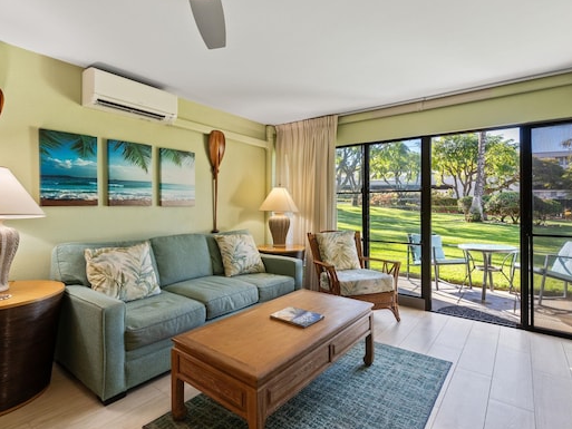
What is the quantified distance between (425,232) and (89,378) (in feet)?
11.1

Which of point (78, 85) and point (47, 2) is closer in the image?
point (47, 2)

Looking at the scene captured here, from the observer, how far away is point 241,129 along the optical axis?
4136mm

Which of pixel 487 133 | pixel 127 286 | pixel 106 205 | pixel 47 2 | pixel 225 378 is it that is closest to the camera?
pixel 225 378

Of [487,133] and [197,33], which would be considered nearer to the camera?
[197,33]

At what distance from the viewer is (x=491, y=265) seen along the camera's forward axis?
12.6 feet

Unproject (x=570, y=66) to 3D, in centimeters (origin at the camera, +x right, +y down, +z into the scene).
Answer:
(237, -124, 257)

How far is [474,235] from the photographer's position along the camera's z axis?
387cm

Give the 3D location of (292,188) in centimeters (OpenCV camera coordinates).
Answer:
(9, -36, 433)

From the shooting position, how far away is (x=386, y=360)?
2.41 m

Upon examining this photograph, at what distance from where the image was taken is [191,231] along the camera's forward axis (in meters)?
3.57

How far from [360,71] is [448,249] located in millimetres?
2528

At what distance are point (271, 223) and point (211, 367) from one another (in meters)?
2.59

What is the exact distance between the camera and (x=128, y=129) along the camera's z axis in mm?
2933

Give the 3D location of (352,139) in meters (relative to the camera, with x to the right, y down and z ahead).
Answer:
(0.86, -0.96, 3.96)

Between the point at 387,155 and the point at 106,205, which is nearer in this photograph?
the point at 106,205

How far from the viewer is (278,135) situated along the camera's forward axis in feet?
14.7

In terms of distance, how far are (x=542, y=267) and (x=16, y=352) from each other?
4197mm

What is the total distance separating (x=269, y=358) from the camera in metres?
1.51

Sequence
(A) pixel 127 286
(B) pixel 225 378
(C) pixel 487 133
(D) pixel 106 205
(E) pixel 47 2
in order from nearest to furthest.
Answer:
(B) pixel 225 378 < (E) pixel 47 2 < (A) pixel 127 286 < (D) pixel 106 205 < (C) pixel 487 133

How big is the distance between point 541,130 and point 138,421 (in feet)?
13.0

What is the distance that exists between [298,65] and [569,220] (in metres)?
2.81

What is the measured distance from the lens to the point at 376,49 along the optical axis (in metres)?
2.32
